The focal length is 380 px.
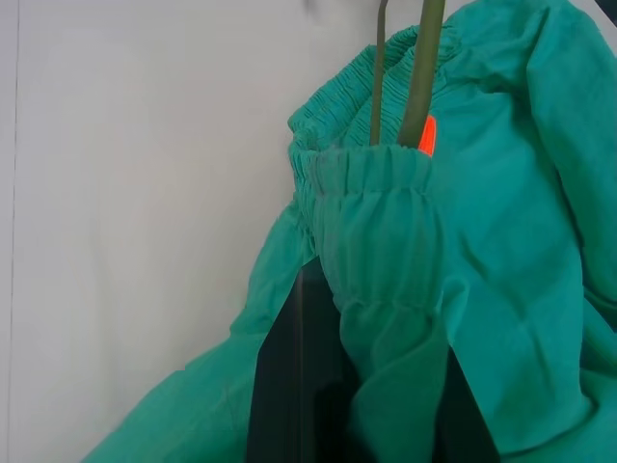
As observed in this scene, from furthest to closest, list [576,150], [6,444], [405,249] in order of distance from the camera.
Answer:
1. [6,444]
2. [576,150]
3. [405,249]

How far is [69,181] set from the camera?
24.4 cm

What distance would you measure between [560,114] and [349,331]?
0.152 metres

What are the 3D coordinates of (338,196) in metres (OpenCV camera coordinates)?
(0.005, -0.006, 0.067)

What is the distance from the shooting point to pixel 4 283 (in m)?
0.229

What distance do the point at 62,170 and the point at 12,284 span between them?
78 mm

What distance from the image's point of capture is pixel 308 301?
2.59 inches

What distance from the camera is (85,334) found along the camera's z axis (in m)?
0.206

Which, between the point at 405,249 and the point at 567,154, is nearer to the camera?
the point at 405,249

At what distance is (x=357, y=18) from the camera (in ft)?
0.741

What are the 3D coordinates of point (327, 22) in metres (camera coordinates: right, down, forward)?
(0.011, -0.130, 0.233)

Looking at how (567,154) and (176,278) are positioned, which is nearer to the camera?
(567,154)

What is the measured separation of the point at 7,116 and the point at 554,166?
14.06 inches

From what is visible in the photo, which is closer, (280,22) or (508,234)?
(508,234)

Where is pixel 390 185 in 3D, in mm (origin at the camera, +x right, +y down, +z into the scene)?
(14, -8, 64)

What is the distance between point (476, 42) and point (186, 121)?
168mm

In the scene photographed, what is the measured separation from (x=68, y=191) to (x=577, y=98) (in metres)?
0.281

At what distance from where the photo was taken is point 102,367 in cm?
19.8

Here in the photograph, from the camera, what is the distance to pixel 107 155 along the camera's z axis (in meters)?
0.244

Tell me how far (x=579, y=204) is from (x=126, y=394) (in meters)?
0.225

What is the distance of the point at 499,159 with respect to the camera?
0.164 meters

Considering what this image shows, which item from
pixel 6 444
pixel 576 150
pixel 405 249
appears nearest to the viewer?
pixel 405 249

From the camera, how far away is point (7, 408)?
0.667 ft
